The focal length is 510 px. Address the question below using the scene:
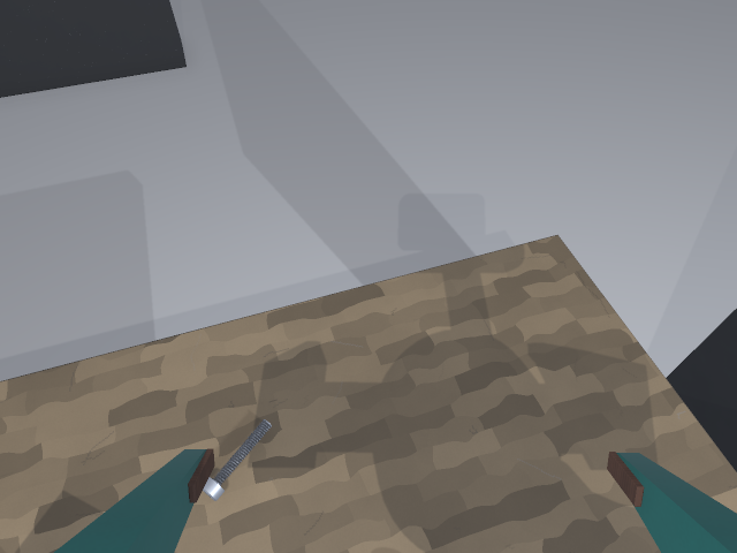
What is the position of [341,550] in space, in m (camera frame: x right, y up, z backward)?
(-0.013, -0.126, -0.235)

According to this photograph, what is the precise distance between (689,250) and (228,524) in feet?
4.36

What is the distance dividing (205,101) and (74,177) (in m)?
0.47

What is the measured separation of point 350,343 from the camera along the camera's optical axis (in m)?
0.30

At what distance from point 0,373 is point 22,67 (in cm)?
106.8

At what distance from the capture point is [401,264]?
3.996ft

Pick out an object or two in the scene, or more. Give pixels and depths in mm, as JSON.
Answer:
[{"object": "bolt", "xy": [236, 460], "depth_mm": 253}]

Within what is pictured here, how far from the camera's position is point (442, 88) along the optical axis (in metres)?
1.68

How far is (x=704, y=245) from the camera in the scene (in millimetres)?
1254

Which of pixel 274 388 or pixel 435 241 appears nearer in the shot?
pixel 274 388

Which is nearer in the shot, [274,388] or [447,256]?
[274,388]

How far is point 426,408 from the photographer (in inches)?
10.91

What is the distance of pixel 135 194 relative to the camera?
1.37 m

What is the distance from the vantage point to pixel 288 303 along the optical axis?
1.15 meters

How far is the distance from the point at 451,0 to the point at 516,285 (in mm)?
2079

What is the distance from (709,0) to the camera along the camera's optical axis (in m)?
2.06

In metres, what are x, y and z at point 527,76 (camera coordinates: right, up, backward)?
(0.539, 0.675, -1.718)

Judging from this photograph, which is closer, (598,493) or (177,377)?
(598,493)
